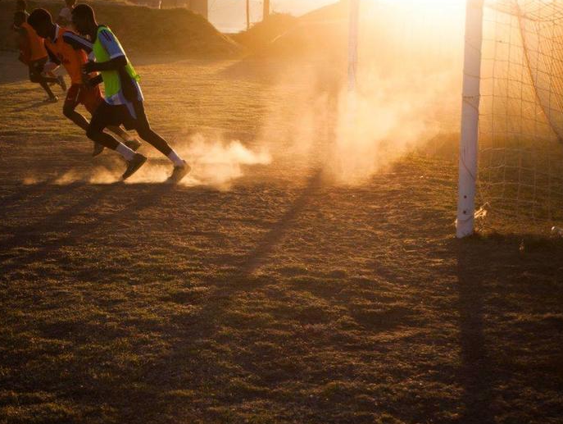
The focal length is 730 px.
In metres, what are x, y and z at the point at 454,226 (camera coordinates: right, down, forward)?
(1.63, 0.14, 6.93)

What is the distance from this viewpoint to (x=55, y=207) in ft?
24.7

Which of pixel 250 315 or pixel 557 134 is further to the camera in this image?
pixel 557 134

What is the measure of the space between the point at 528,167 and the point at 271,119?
20.0 feet

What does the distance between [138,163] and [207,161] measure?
1680 mm

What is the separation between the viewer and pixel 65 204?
7.64m

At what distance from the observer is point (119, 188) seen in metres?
8.39

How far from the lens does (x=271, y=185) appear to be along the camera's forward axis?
8.64 m

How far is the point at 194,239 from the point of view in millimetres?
6514

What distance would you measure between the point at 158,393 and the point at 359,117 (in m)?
11.6

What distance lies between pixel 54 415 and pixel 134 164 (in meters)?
5.28

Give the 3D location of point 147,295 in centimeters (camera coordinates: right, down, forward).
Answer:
(-95, 59, 513)

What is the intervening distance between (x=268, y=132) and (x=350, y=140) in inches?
59.3

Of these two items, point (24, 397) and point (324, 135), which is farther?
point (324, 135)

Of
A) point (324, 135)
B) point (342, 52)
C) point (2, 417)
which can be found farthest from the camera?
point (342, 52)

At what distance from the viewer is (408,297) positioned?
203 inches

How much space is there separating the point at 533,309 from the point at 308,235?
2.35 metres

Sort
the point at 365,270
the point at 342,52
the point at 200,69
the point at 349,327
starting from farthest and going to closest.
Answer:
1. the point at 342,52
2. the point at 200,69
3. the point at 365,270
4. the point at 349,327

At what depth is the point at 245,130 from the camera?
12.9 m

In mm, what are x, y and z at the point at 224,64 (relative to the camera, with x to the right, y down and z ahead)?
(-2289, -5955, 29939)

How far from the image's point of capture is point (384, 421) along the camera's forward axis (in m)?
3.47

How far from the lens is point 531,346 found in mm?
4310

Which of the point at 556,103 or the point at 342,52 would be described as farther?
the point at 342,52
